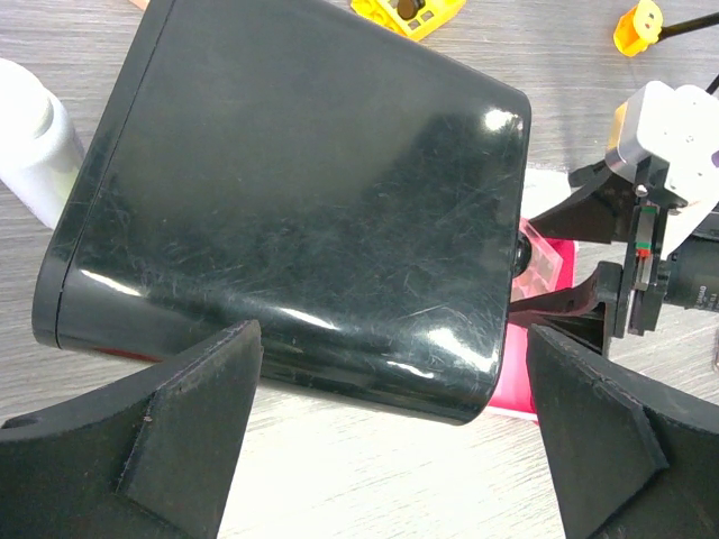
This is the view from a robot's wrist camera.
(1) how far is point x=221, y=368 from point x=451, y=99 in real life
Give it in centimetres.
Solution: 18.6
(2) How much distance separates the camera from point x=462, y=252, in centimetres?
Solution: 22.5
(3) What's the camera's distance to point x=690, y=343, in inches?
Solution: 20.1
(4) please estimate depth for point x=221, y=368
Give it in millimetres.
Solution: 120
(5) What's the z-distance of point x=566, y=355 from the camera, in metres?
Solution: 0.110
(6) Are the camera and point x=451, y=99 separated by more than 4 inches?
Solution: yes
